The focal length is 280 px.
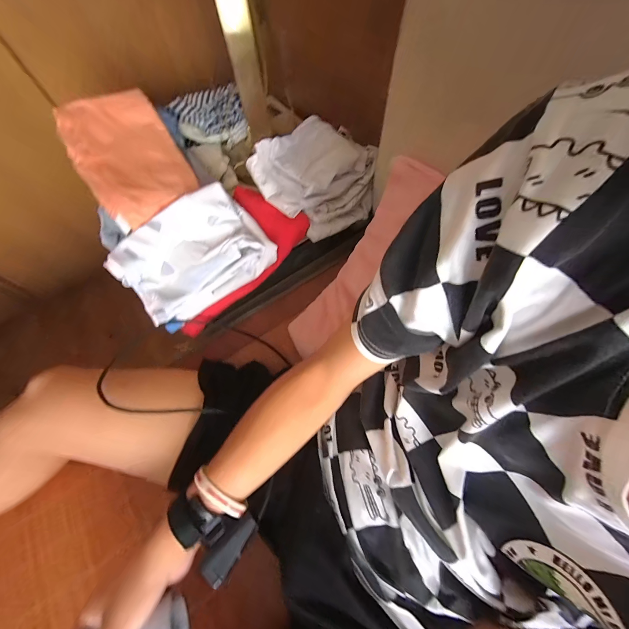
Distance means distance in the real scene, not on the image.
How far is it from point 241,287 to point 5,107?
41.27 inches

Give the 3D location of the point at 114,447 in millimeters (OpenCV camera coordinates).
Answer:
(-268, 178, 369)

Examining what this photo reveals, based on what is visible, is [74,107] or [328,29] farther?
[328,29]

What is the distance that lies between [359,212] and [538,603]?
0.578 m

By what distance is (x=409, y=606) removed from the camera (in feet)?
0.856

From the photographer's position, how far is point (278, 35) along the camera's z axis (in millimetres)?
633

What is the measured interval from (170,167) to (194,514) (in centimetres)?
54.2

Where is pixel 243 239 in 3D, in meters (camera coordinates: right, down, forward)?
(-0.122, -0.130, 0.476)

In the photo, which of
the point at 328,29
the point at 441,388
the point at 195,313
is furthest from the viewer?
the point at 328,29

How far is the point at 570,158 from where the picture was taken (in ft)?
0.399

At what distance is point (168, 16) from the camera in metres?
0.770

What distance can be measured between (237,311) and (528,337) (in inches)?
19.84

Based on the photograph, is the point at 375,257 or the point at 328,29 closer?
the point at 375,257

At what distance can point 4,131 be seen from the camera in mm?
868

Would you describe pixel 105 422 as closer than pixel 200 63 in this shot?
Yes

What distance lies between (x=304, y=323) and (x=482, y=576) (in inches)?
14.82

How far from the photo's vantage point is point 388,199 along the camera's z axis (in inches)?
15.92

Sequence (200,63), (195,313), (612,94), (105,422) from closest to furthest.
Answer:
(612,94), (105,422), (195,313), (200,63)

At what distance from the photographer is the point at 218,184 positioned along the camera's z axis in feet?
1.565

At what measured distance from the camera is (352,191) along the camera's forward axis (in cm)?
53.2

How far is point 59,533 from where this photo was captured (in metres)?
0.431

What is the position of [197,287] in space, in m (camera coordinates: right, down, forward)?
(-0.191, -0.043, 0.451)

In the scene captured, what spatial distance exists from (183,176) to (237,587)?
26.94 inches
